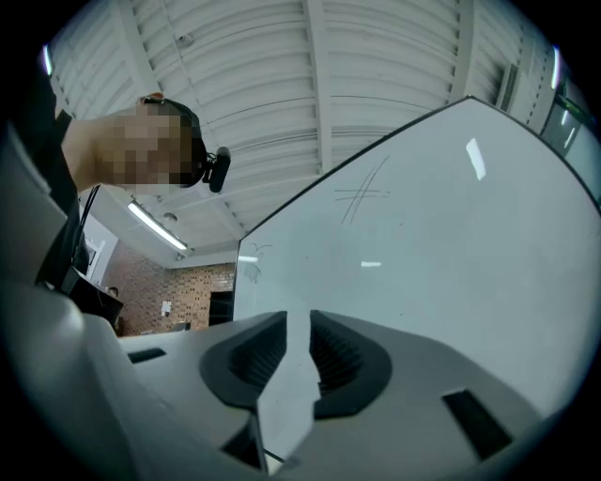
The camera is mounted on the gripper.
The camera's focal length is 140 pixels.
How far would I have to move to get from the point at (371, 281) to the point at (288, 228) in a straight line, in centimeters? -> A straight line from the point at (371, 281) to the point at (288, 228) would be 31.2 cm long.
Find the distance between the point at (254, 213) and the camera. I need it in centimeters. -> Relative to the camera, the point at (254, 213) sits at a depth of 214.5 cm.
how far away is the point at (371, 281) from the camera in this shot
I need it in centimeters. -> In this image, the depth of the point at (371, 281) is roughly 25.3 cm.
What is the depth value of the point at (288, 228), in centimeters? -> The point at (288, 228) is at a depth of 48.1 cm.
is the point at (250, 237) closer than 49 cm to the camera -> No
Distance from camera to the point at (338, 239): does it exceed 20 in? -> No
